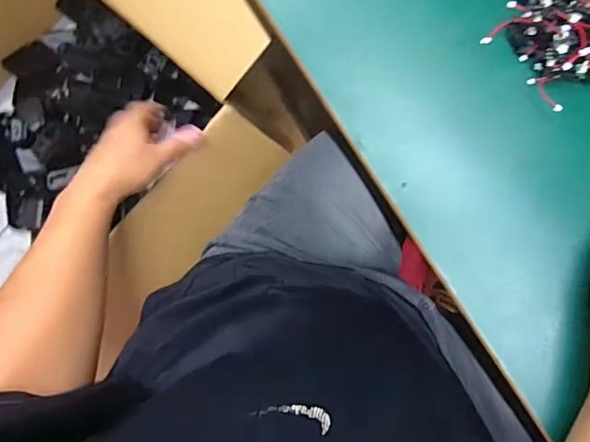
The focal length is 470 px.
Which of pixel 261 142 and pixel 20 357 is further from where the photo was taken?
pixel 261 142

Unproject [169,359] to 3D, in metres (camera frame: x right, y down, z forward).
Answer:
(-0.097, 0.110, 0.416)

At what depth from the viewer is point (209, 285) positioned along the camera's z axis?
20.78 inches

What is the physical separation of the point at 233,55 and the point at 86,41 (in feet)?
0.933

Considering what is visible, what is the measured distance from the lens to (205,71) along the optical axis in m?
0.580

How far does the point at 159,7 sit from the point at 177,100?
0.593 feet

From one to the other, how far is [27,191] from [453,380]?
28.14 inches

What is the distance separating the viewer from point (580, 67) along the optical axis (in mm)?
352

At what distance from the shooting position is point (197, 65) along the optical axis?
582 mm

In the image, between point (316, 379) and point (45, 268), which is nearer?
point (316, 379)

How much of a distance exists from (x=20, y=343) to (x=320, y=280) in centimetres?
26.0

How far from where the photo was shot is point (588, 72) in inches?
13.81

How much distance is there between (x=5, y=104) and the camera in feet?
2.697

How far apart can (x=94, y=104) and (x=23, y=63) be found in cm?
13.4

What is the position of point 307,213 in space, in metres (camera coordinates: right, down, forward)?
(0.018, -0.011, 0.551)

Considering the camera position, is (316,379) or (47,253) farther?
(47,253)

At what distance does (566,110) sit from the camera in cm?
36.7

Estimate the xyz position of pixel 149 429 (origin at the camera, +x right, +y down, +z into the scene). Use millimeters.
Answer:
(-73, 108, 276)

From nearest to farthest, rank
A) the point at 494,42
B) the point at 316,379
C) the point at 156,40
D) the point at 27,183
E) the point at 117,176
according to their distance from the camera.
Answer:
1. the point at 316,379
2. the point at 494,42
3. the point at 117,176
4. the point at 156,40
5. the point at 27,183

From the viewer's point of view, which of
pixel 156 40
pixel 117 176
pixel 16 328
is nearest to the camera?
pixel 16 328

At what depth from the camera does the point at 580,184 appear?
0.370 meters

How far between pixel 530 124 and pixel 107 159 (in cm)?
43.1

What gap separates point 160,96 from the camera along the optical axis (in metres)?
0.760
